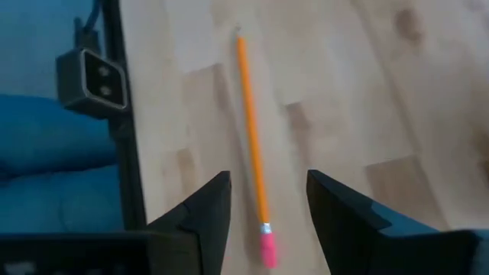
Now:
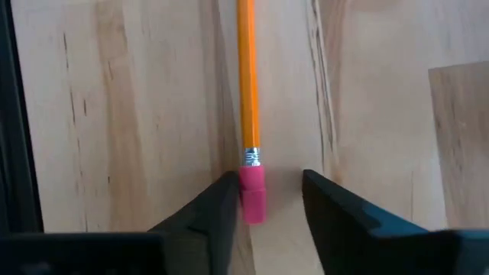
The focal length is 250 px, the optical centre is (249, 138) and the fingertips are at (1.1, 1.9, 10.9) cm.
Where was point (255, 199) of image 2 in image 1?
[270, 255]
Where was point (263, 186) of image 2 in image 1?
[274, 245]
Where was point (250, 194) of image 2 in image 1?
[267, 251]
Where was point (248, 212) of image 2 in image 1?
[267, 263]
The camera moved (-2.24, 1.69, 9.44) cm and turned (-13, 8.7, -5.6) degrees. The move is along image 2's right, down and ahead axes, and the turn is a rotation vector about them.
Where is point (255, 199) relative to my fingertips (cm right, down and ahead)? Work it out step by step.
Same point in image 1: (270, 255)
Lens distortion: small
With the camera's turn undone = (270, 255) rotated by (13, -8.7, 5.6) degrees = (224, 191)
Parallax in x = 224 - 255 = -31 px
Pixels from centre = 224 - 249 = -25 px
Depth = (focal length * move right - pixels from centre * move ahead) / parallax = (250 * (-2.24) - (-25) * 9.44) / (-31) = (-560 - (-236)) / (-31) = -324 / (-31) = 10.5 cm
Right of the camera = (x - centre x) * depth / focal length = (255 - 249) * 10.5 / 250 = 0.3 cm
Down from the camera = (y - centre y) * depth / focal length = (199 - 138) * 10.5 / 250 = 2.6 cm
Offset = (right, down, depth) - fingertips = (0.3, 2.6, 10.5) - (1.1, 1.9, 10.9) = (-0.8, 0.7, -0.4) cm
Between the fingers? yes
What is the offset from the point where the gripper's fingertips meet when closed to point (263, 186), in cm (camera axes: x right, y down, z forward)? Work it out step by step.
Same point in image 1: (274, 245)
Lens distortion: small
With the camera's turn undone = (274, 245) rotated by (13, -8.7, 5.6) degrees = (228, 183)
Parallax in x = 228 - 263 = -35 px
Pixels from centre = 228 - 249 = -21 px
Depth = (focal length * move right - pixels from centre * move ahead) / parallax = (250 * (-2.24) - (-21) * 9.44) / (-35) = (-560 - (-198.24)) / (-35) = -361.76 / (-35) = 10.3 cm
Right of the camera = (x - centre x) * depth / focal length = (263 - 249) * 10.3 / 250 = 0.6 cm
Down from the camera = (y - centre y) * depth / focal length = (186 - 138) * 10.3 / 250 = 2.0 cm
Offset = (right, down, depth) - fingertips = (0.6, 2.0, 10.3) - (1.1, 1.9, 10.9) = (-0.5, 0.1, -0.6) cm
Between the fingers? yes
